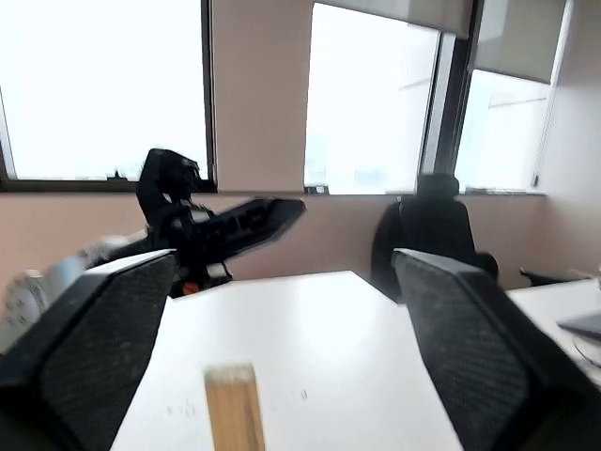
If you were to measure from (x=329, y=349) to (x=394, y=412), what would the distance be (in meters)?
0.171

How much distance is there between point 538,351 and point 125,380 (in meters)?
0.090

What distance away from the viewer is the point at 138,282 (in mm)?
78

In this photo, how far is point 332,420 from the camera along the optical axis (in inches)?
17.12

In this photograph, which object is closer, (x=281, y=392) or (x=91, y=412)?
(x=91, y=412)

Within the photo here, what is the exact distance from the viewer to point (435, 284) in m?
0.077

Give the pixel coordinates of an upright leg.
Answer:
(233, 408)

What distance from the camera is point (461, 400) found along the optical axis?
6.7cm

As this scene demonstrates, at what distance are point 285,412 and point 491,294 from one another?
462 mm

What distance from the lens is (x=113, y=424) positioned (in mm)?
68

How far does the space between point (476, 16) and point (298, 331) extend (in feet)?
7.054

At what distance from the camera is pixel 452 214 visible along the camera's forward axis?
1511 millimetres

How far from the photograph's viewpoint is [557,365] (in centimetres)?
4.8

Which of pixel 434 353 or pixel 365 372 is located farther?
pixel 365 372

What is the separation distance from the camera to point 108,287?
6.7 centimetres

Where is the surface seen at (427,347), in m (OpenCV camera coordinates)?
(0.038, 0.030, 0.081)

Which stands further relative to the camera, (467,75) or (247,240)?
(467,75)

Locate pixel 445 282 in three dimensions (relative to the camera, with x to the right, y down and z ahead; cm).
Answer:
(3.9, 1.0, 7.3)
